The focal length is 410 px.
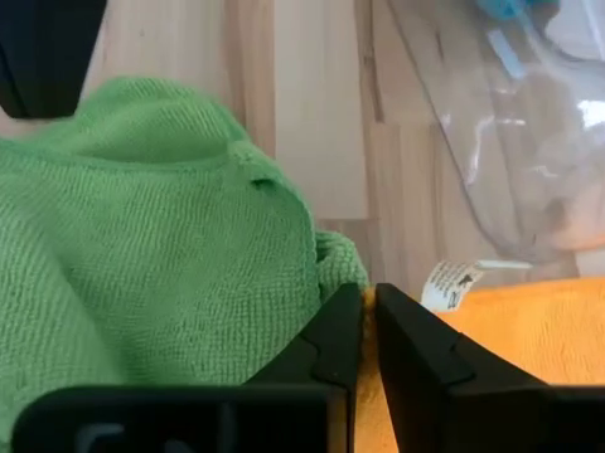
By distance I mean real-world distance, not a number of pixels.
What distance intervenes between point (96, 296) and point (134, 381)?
0.100 feet

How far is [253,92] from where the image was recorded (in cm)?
20.3

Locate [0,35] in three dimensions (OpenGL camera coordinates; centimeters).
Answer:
(-6.2, 3.9, -8.8)

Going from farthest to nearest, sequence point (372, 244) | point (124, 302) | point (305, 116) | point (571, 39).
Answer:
point (571, 39), point (305, 116), point (372, 244), point (124, 302)

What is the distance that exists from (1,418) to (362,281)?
0.318 ft

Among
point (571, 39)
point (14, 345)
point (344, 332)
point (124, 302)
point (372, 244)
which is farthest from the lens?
point (571, 39)

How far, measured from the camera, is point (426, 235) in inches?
7.15

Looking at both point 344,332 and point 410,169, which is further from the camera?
point 410,169

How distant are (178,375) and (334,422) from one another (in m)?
0.093

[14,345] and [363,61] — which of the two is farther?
[363,61]

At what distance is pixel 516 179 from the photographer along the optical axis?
19.4cm

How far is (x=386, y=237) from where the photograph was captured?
0.181m

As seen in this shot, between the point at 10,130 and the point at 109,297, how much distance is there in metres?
0.110

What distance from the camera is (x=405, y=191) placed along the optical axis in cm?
18.9

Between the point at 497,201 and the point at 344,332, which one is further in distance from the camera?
the point at 497,201

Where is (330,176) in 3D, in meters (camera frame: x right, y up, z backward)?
(0.014, 0.023, -0.190)

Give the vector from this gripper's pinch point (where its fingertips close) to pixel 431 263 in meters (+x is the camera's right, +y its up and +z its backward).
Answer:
(0.039, 0.003, -0.070)

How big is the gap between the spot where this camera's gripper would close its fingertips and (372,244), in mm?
73

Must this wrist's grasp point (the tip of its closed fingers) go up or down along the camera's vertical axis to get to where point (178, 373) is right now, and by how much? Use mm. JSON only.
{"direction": "down", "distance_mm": 24}

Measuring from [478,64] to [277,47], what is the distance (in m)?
0.109

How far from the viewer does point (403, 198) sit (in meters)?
0.188

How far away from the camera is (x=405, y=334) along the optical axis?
0.077 meters

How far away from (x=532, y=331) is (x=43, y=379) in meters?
0.175

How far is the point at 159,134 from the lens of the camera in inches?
6.40

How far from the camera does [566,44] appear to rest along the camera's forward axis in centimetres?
22.5

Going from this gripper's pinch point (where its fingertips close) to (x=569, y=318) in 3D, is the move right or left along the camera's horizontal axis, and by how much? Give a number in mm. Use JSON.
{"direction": "right", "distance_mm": 99}

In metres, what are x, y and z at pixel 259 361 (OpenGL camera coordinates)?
(-0.012, -0.037, -0.114)
